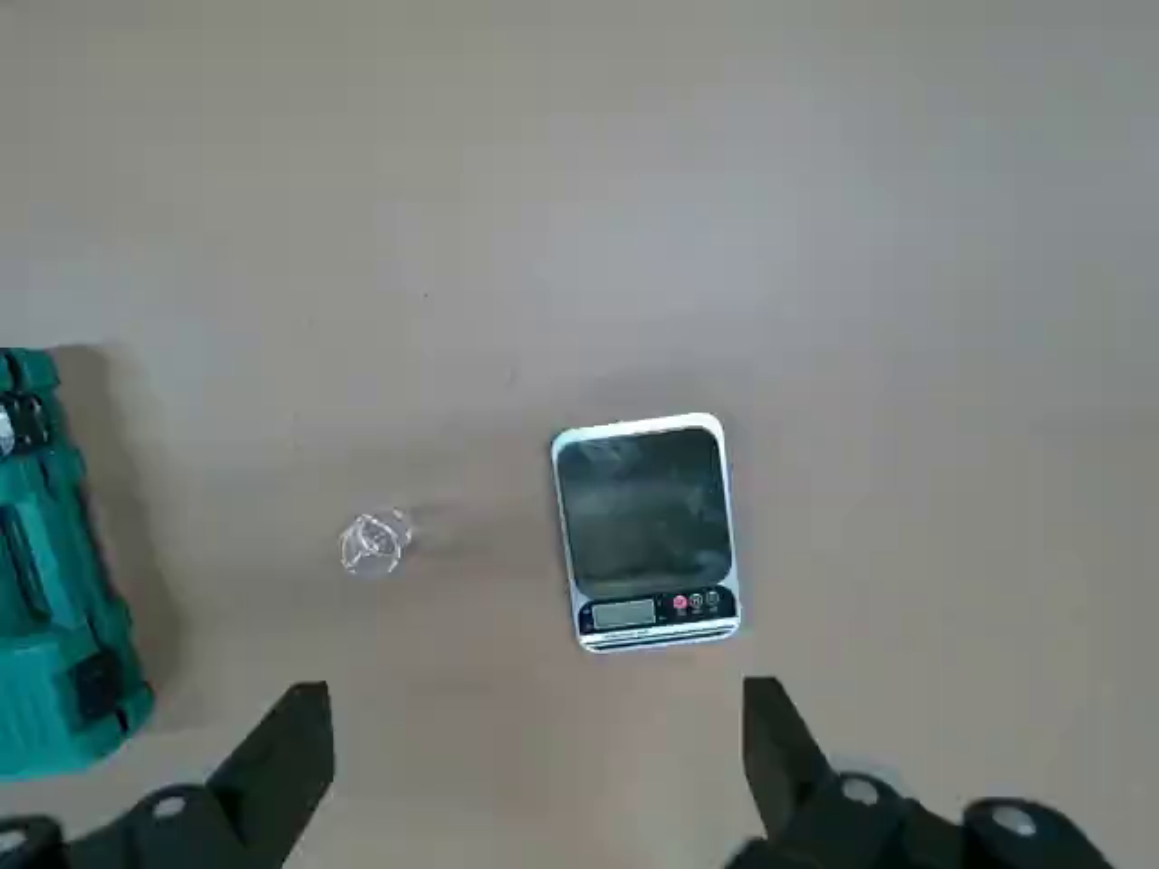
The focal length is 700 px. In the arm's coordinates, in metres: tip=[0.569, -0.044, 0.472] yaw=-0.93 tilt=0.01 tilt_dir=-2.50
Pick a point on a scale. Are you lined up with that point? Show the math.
Scale: at (647, 515)
Going straight down, the gripper lands at: (573, 438)
Error right in the image ~ 0.062 m
Error up in the image ~ -0.066 m
Image right, in the arm's axes = (cos(yaw), sin(yaw)) = (cos(-0.93), sin(-0.93)) = (0.598, -0.802)
Image up, in the arm's axes = (-sin(yaw), cos(yaw)) = (0.802, 0.598)
Move = error right * image right + error up * image up = 0.062 * (0.598, -0.802) + (-0.066) * (0.802, 0.598) = (-0.016, -0.089) m
Target = tip + move = (0.569, -0.044) + (-0.016, -0.089) = (0.553, -0.133) m
Distance to move = sqrt((-0.016)**2 + (-0.089)**2) = 0.090 m
Lined up (within 0.02 m)? 0.090 >= 0.02, so no
